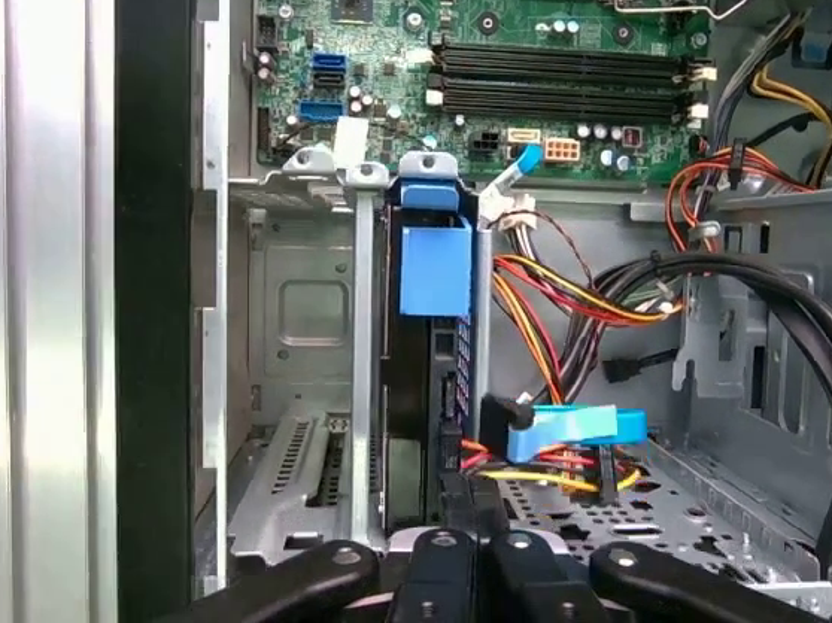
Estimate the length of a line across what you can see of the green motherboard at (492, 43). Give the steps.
Actual size ≈ 23.8 cm
Edge pixels: (260, 41), (706, 46)
Size in the image = √((706 − 260)² + (46 − 41)²) = 446 px
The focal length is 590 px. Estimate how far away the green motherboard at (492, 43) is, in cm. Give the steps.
Depth = focal length × actual size / size in the image = 590 × 23.8 / 446 = 31.5 cm
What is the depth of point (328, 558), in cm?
10.6
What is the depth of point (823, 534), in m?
0.21
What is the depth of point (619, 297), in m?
0.29
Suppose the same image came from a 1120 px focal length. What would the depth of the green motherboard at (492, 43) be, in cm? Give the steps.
Depth = focal length × actual size / size in the image = 1120 × 23.8 / 446 = 59.8 cm
